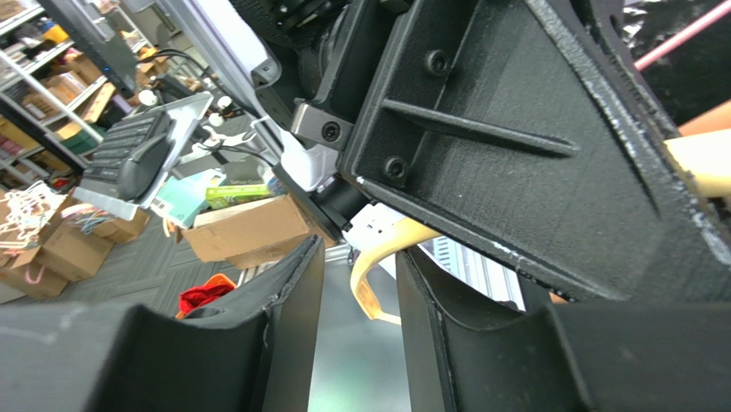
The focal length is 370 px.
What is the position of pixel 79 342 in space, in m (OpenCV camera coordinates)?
(-0.025, 0.012, 0.033)

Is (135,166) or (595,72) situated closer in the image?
(595,72)

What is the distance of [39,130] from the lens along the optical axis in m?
3.616

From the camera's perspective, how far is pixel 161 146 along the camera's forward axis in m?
0.536

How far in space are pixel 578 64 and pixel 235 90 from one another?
61.5 centimetres

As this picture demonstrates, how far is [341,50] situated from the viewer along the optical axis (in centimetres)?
11.5

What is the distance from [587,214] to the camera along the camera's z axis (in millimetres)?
60

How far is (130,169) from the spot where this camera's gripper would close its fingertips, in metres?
0.484

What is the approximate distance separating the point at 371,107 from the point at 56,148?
4.774 m

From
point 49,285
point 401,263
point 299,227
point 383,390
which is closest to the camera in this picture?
point 401,263

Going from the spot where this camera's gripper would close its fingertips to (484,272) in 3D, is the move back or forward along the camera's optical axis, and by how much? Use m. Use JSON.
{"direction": "forward", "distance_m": 0.444}

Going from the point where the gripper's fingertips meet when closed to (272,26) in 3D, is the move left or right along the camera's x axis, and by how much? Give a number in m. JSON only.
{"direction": "left", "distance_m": 0.042}

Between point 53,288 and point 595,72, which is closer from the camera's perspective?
point 595,72

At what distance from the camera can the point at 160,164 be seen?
531 mm

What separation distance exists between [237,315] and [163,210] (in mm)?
806

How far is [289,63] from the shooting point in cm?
21.3

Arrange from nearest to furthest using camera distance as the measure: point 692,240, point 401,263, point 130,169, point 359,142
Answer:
1. point 692,240
2. point 359,142
3. point 401,263
4. point 130,169

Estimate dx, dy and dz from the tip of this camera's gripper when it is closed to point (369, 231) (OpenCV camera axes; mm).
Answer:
(11, 16, 303)

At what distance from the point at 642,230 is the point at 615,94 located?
0.023 metres

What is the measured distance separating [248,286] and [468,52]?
0.271ft

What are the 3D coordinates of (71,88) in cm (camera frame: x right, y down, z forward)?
(-299.3, -118.9, 378.1)

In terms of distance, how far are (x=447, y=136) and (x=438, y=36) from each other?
2.9 centimetres

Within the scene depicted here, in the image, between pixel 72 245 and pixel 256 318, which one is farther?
pixel 72 245

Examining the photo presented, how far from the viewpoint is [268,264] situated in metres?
0.855

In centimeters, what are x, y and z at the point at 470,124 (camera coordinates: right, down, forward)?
(2.4, -1.7, 8.1)

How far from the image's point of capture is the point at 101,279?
119.21 inches

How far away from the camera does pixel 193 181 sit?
30.34 inches
